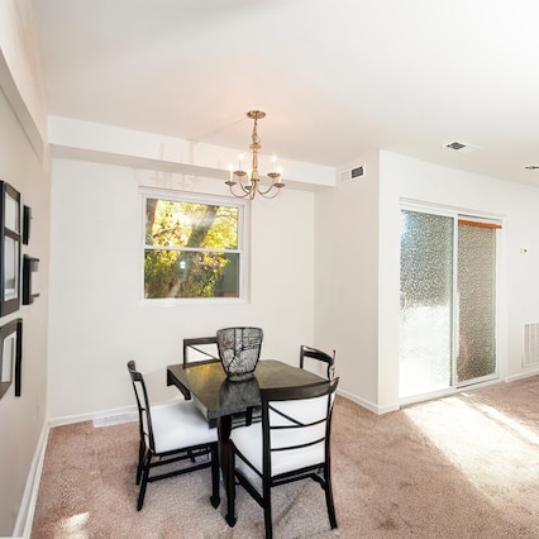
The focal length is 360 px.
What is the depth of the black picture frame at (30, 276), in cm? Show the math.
Endpoints: (30, 256), (30, 304)
True size ≈ 29.5 cm
Size in pixels = 304 − 256 = 48 px
Distance from the camera = focal length × true size / size in pixels = 360 × 29.5 / 48 = 221.2 cm
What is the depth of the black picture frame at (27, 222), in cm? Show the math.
Endpoints: (27, 205), (26, 245)
True size ≈ 24.1 cm
Size in pixels = √((27 − 26)² + (245 − 205)²) = 40 px
Distance from the camera = focal length × true size / size in pixels = 360 × 24.1 / 40 = 216.9 cm
